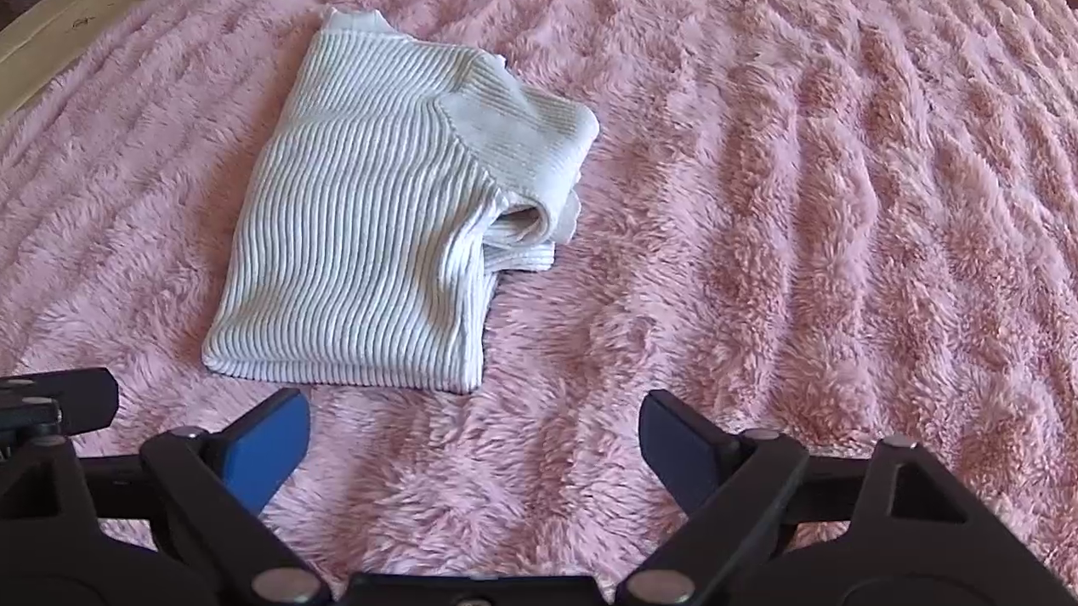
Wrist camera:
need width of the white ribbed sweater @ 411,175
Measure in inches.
6.7 in.
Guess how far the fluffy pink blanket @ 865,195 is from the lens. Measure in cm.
38.1 cm.
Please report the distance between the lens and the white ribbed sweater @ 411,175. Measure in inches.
14.1 in.
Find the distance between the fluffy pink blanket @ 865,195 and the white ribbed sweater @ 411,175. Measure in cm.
30.9 cm.
